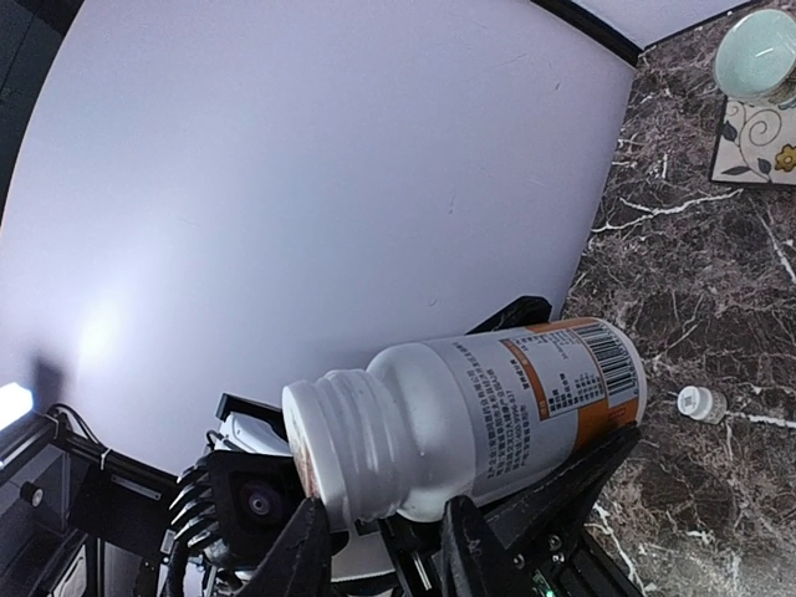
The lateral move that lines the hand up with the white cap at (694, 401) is 26.0 cm right.
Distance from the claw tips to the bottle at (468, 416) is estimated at 3.1 cm.
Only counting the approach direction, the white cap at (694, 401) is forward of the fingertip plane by 16.3 cm.
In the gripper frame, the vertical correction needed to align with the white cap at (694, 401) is 11.5 cm down.
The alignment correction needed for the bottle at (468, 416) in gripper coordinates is 1.9 cm right and 2.1 cm up.
